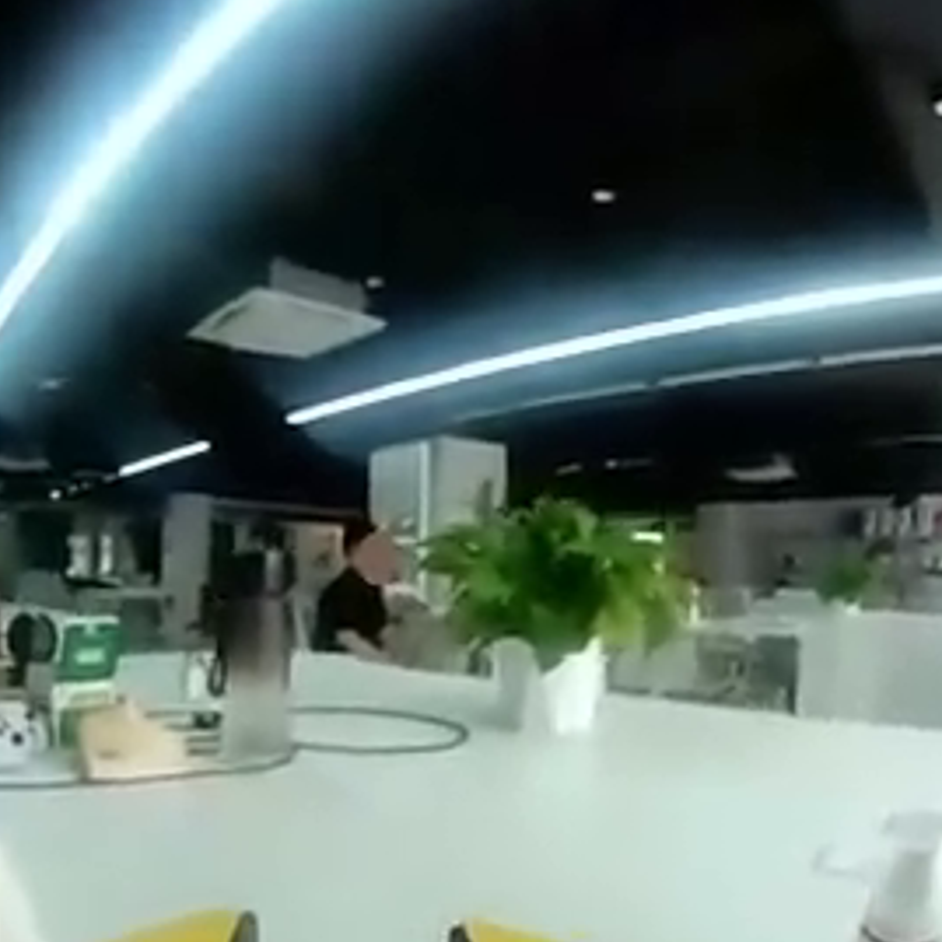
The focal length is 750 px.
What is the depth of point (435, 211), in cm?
316.3
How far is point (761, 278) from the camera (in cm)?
332.5
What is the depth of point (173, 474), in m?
5.725
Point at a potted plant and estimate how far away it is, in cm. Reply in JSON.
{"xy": [551, 583], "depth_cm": 91.0}
